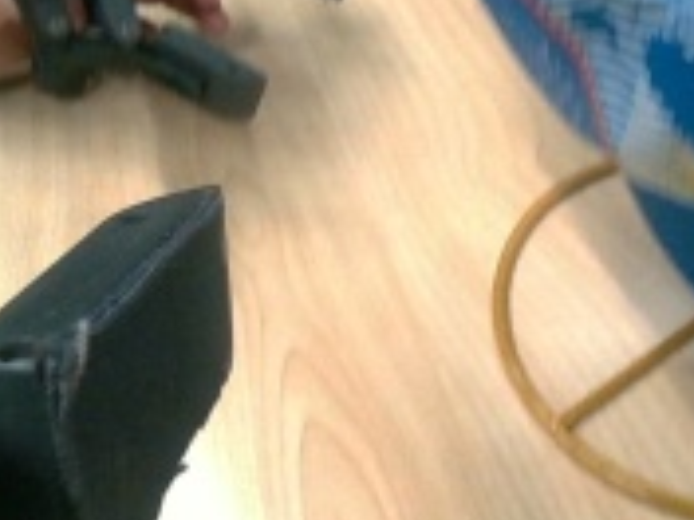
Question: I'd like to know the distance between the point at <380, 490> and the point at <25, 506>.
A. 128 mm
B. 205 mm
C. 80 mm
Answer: B

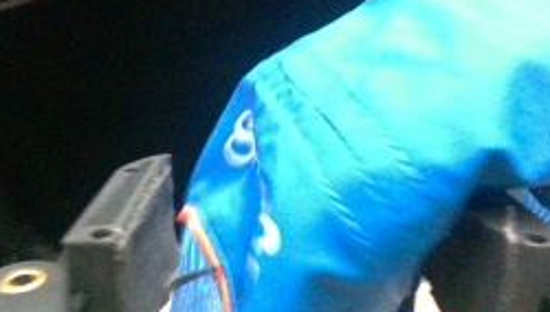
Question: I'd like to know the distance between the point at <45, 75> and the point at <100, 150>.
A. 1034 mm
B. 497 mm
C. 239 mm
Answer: C

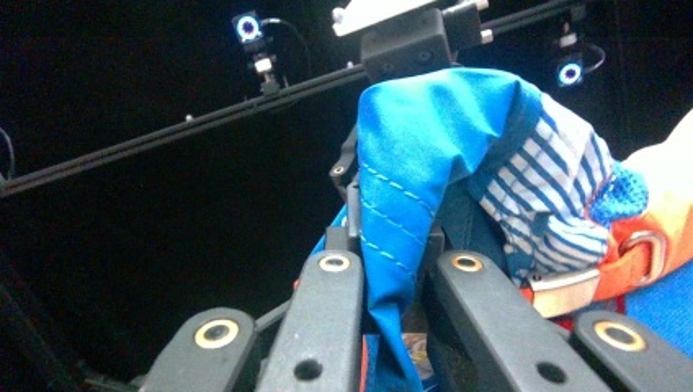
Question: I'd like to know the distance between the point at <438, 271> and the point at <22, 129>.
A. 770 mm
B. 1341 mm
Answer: B

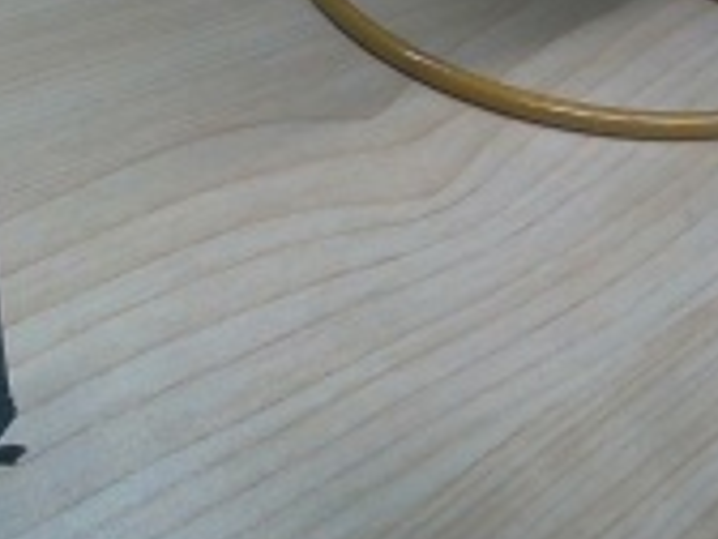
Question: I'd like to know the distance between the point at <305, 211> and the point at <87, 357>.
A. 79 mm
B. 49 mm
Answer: B

